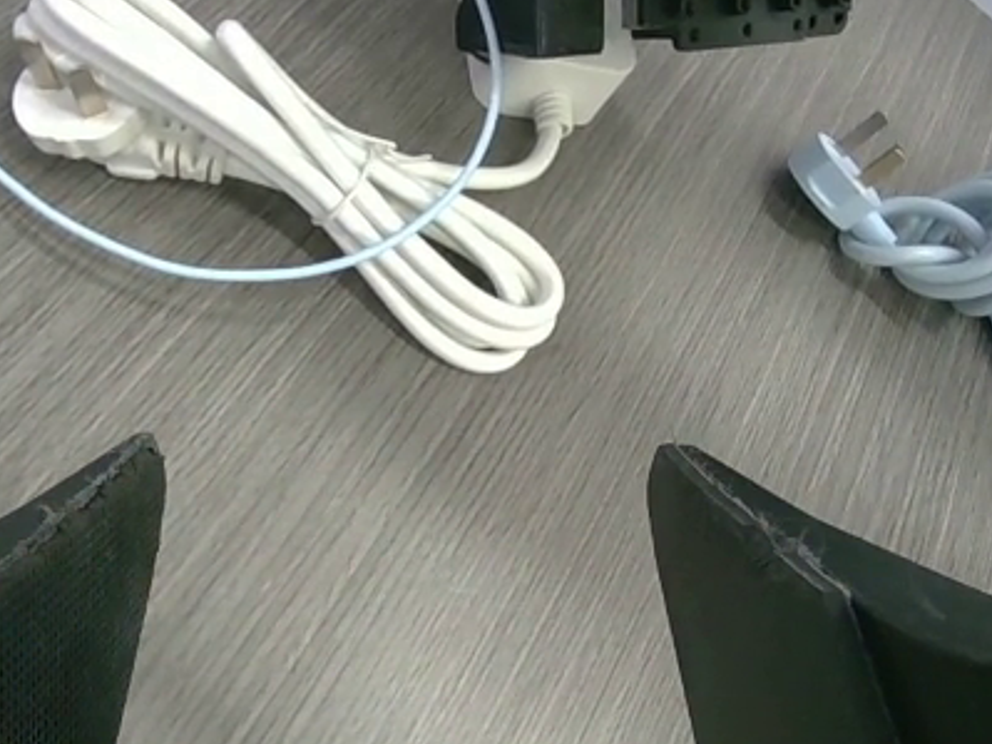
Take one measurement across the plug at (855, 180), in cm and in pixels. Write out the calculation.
Actual span ~ 4.5 cm
Endpoints: (835, 139), (888, 245)
Span in the image = sqrt((888 - 835)**2 + (245 - 139)**2) = 119 px
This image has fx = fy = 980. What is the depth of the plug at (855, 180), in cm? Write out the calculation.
Distance from the camera = focal length * actual span / span in the image = 980 * 4.5 / 119 = 37.1 cm
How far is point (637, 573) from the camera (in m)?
0.293
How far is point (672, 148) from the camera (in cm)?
36.8
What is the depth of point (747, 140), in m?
0.386
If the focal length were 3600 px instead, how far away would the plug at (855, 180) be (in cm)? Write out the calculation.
Distance from the camera = focal length * actual span / span in the image = 3600 * 4.5 / 119 = 136.1 cm
